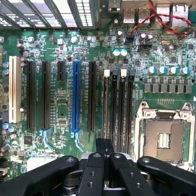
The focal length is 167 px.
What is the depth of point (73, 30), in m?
0.221
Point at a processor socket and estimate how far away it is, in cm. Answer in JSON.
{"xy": [165, 139], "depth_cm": 21.7}
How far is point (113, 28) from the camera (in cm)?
21.6
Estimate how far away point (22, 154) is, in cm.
23.0
